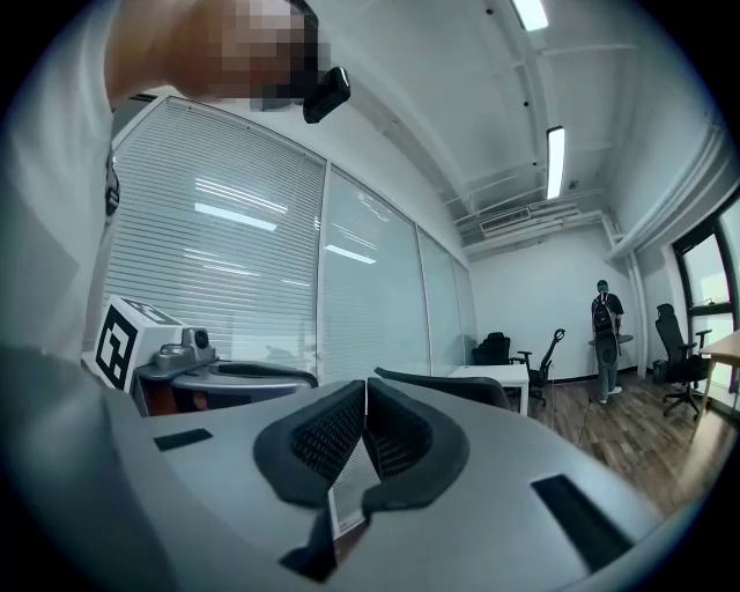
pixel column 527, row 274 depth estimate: 2643 mm
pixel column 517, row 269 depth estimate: 2796 mm
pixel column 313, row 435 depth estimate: 58 mm
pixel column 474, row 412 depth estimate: 60 mm
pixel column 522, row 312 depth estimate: 2618 mm
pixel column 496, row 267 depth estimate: 3084 mm
